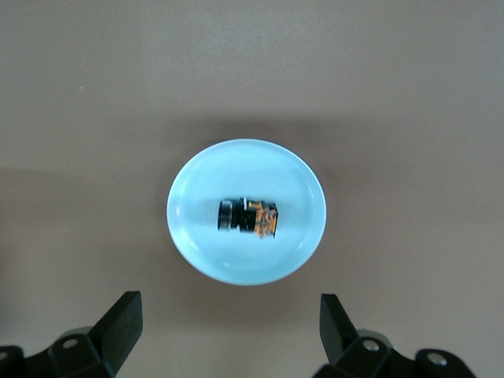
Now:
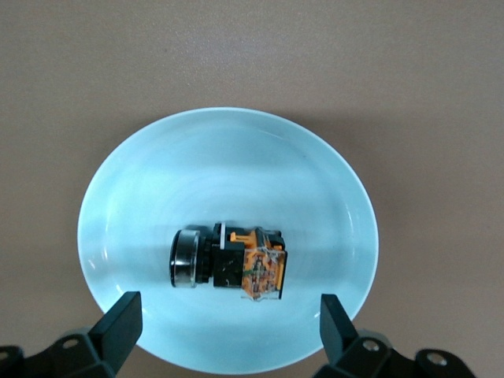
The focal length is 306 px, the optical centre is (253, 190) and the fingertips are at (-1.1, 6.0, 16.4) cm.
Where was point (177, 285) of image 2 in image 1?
[220, 229]
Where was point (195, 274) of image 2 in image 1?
[231, 224]
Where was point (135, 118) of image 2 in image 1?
[202, 140]
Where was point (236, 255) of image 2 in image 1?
[252, 213]
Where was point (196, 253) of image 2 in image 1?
[231, 213]
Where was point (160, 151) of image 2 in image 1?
[212, 159]
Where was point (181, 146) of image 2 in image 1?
[224, 156]
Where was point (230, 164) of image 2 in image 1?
[249, 166]
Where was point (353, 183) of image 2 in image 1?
[314, 180]
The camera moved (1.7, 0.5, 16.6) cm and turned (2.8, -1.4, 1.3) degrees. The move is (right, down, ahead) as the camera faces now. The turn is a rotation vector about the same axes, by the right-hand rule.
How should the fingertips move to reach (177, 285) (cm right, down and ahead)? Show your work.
Match in image 1: (220, 229)
Lens distortion: small
Without the rotation = (220, 229) rotated by (-2.8, 1.4, -1.3) degrees = (228, 245)
Disparity in x = 228 - 177 = 51 px
Pixels from centre = 228 - 253 = -25 px
Depth = (focal length * move right - pixels from centre * move ahead) / disparity = (306 * 1.7 - (-25) * 16.6) / 51 = (520.2 - (-415)) / 51 = 935.2 / 51 = 18.3 cm
Right of the camera = (x - centre x) * depth / focal length = (177 - 253) * 18.3 / 306 = -4.5 cm
Down from the camera = (y - centre y) * depth / focal length = (285 - 190) * 18.3 / 306 = 5.7 cm
Offset = (right, down, depth) - fingertips = (-4.5, 5.7, 18.3) - (-1.1, 6.0, 16.4) = (-3.4, -0.3, 1.9) cm
Would the fingertips close on that exact spot? no
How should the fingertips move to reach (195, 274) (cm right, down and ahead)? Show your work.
Match in image 1: (231, 224)
Lens distortion: small
Without the rotation = (231, 224) rotated by (-2.8, 1.4, -1.3) degrees = (239, 240)
Disparity in x = 239 - 195 = 44 px
Pixels from centre = 239 - 253 = -14 px
Depth = (focal length * move right - pixels from centre * move ahead) / disparity = (306 * 1.7 - (-14) * 16.6) / 44 = (520.2 - (-232.4)) / 44 = 752.6 / 44 = 17.1 cm
Right of the camera = (x - centre x) * depth / focal length = (195 - 253) * 17.1 / 306 = -3.2 cm
Down from the camera = (y - centre y) * depth / focal length = (274 - 190) * 17.1 / 306 = 4.7 cm
Offset = (right, down, depth) - fingertips = (-3.2, 4.7, 17.1) - (-1.1, 6.0, 16.4) = (-2.1, -1.3, 0.7) cm
Would the fingertips close on that exact spot? maybe
